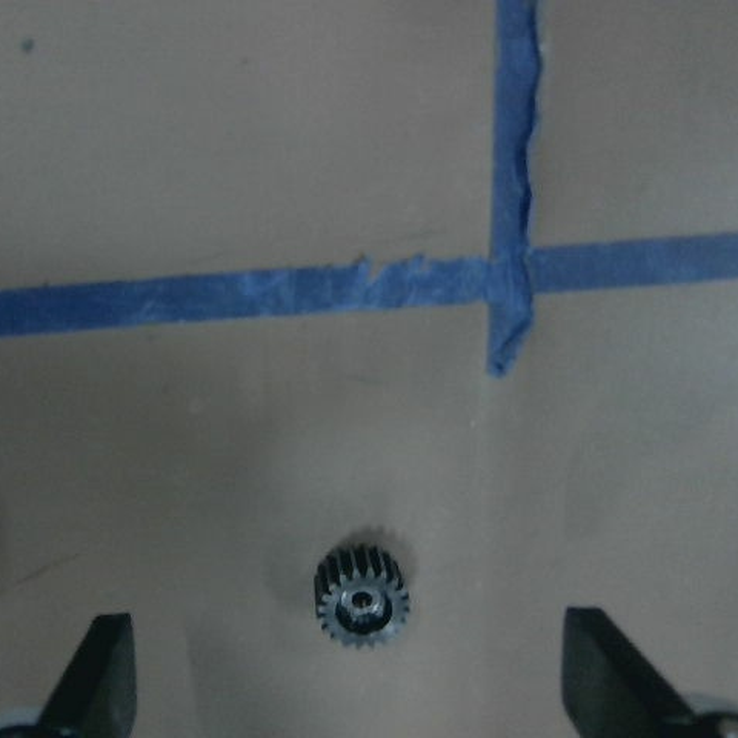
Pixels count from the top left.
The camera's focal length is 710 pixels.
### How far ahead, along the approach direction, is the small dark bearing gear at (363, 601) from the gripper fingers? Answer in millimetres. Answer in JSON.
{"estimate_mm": 9}

